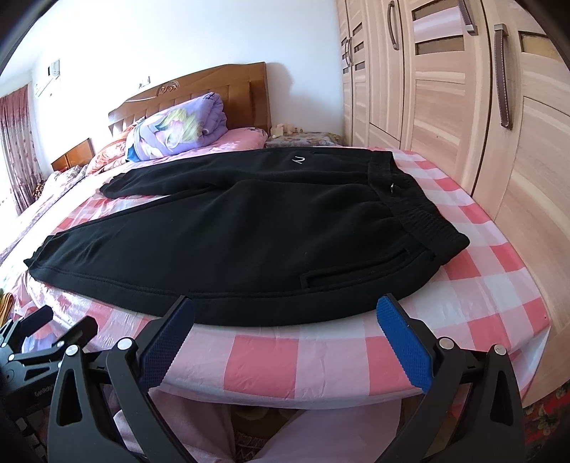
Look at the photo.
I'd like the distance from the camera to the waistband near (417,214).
Depth: 25.4 cm.
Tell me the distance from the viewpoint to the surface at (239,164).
I'd estimate 48.2 cm.
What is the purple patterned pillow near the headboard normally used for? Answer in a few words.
Resting your head
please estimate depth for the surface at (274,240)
Somewhere near 25.8 cm.
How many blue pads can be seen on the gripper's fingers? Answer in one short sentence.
There are two blue pads.
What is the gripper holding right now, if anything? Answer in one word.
Nothing
